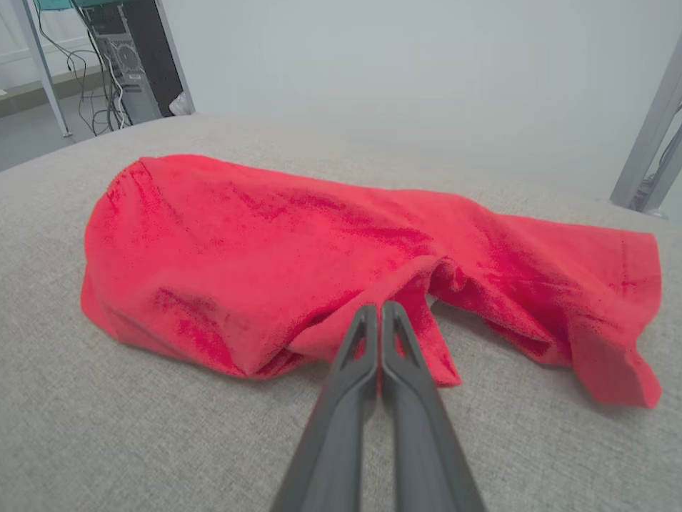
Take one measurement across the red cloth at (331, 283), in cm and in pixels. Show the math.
Real span: about 26.7 cm
Endpoints: (85, 246), (641, 330)
Span in the image = sqrt((641 - 85)^2 + (330 - 246)^2) = 562 px
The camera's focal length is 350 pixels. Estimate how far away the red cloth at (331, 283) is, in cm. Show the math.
Depth = focal length * real span / span in the image = 350 * 26.7 / 562 = 16.6 cm
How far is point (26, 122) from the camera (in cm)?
159.5
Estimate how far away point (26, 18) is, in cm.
118.1
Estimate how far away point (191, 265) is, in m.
0.171
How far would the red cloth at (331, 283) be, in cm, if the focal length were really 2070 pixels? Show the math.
Depth = focal length * real span / span in the image = 2070 * 26.7 / 562 = 98.3 cm
